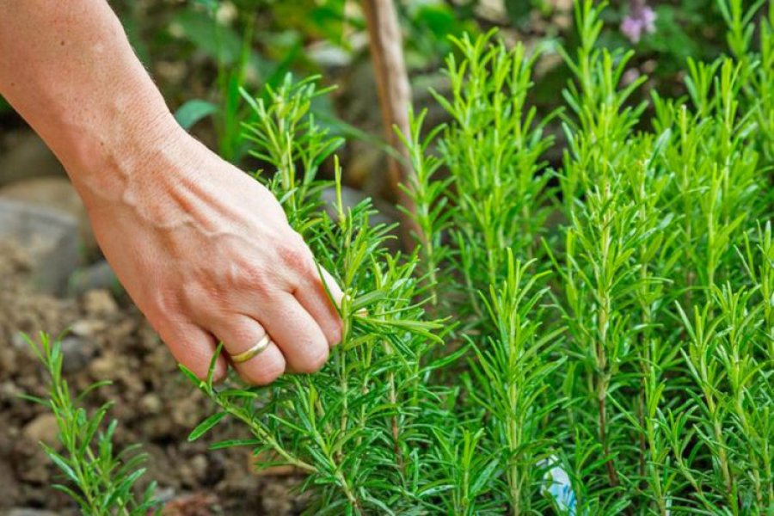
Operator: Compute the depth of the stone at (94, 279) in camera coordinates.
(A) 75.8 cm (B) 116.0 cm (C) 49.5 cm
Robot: B
